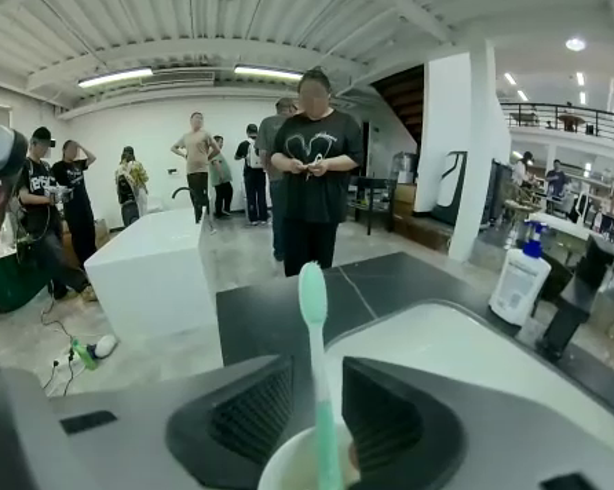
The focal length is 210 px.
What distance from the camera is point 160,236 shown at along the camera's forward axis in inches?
52.48

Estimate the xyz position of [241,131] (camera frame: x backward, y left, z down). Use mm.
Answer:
(-3692, 1267, -2199)

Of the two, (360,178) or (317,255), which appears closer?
(317,255)

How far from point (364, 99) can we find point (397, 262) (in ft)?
15.137

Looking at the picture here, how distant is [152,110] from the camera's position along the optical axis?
3.006 meters

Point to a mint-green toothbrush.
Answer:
(315,362)

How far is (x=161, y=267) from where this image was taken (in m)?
1.082

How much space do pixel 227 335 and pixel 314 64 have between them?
380.3 cm

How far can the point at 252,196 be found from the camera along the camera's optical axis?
3.486 m

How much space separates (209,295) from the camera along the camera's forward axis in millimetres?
1272

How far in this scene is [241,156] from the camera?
3201mm

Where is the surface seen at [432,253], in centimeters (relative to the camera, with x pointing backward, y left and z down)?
(-227.5, -152.7, 9.7)

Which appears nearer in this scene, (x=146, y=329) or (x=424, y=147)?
(x=146, y=329)

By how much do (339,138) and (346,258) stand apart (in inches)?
54.94

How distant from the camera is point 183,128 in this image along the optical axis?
11.013ft

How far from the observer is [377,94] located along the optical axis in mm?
3575

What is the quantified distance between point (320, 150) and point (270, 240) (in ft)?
6.176

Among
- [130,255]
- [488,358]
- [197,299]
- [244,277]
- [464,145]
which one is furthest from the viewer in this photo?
[464,145]
